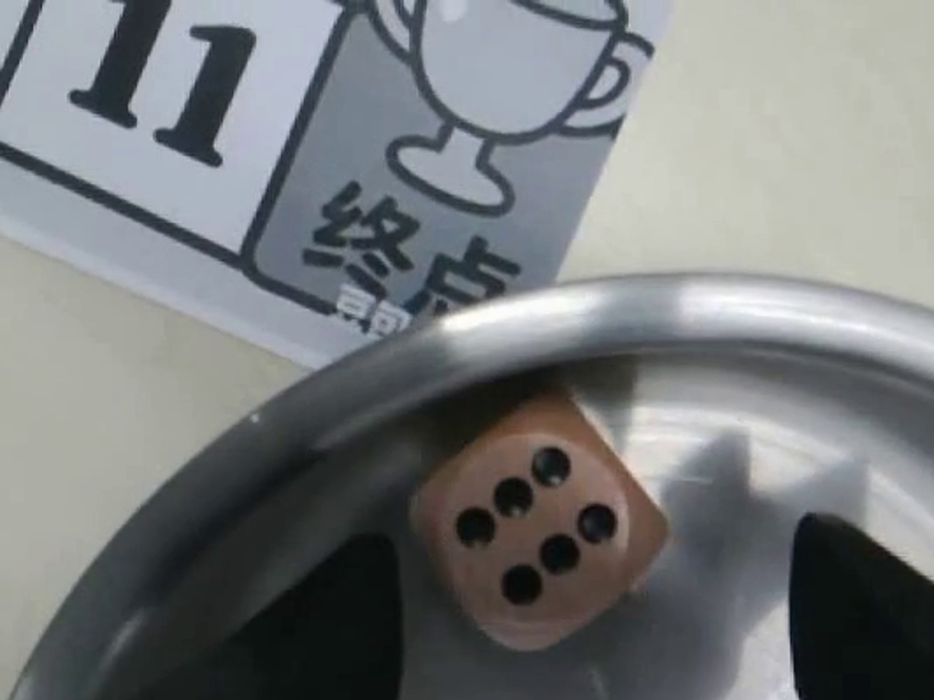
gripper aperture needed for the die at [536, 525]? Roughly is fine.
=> Best guess: 3 centimeters.
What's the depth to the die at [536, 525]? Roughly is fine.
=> Close to 12 centimeters.
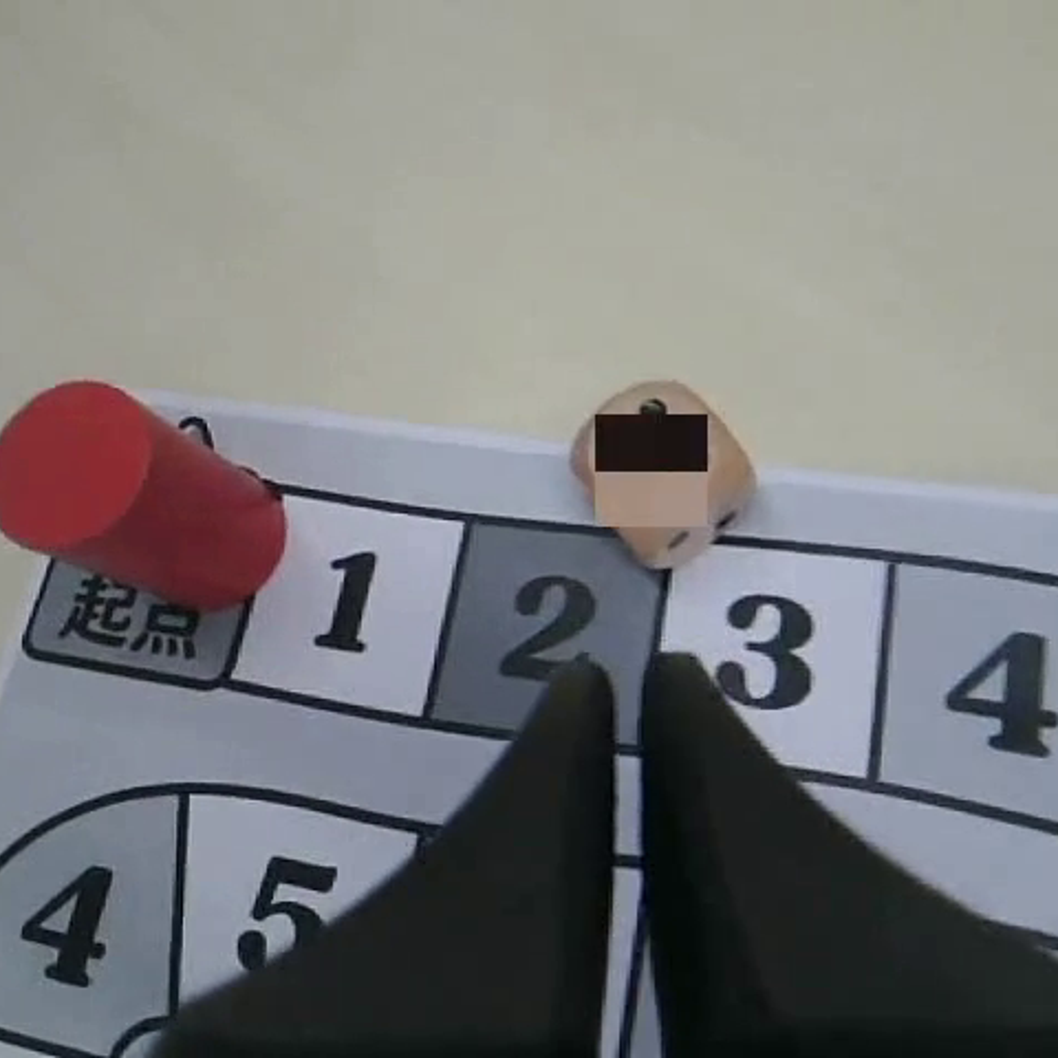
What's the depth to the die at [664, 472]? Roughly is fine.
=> Close to 21 centimeters.
